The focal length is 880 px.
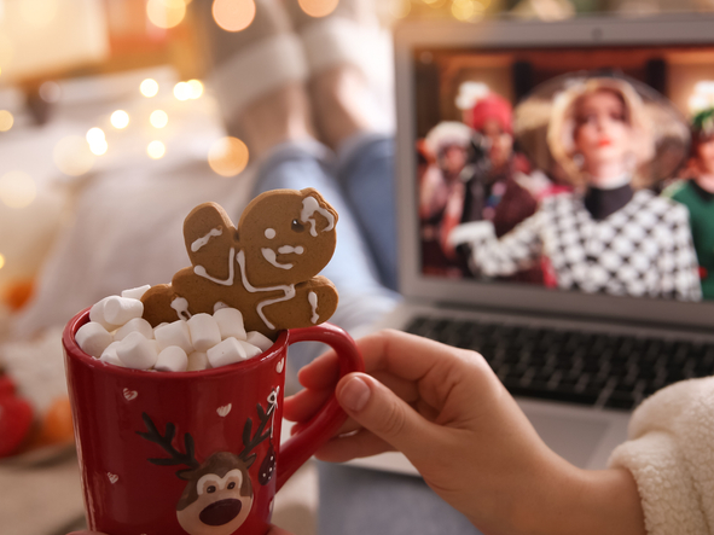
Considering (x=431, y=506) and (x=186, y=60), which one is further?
(x=186, y=60)

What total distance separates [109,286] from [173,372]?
924 millimetres

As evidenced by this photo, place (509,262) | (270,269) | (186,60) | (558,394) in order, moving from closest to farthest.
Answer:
(270,269), (558,394), (509,262), (186,60)

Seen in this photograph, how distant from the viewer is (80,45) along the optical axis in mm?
2694

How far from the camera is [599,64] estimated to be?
81 centimetres

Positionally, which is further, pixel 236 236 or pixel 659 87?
pixel 659 87

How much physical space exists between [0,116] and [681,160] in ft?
8.01

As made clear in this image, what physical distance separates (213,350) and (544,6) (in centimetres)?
260

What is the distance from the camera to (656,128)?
794mm

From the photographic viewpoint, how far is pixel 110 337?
376mm

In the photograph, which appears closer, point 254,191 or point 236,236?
point 236,236

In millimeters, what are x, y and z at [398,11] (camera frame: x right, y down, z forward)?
(149, -939, 3216)

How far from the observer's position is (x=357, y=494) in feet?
2.04

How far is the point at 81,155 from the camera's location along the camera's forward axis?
88.9 inches

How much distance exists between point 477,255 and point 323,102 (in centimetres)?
74

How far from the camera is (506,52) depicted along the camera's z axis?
2.76ft

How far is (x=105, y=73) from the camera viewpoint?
329 cm

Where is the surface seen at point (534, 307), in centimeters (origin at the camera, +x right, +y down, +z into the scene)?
(18, 4, 88)

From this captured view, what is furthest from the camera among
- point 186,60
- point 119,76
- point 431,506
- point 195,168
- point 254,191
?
point 119,76

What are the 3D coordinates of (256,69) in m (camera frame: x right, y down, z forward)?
(-0.18, -0.35, 1.53)

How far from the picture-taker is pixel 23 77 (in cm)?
262

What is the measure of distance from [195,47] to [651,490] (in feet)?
4.66

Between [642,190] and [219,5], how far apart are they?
993 millimetres
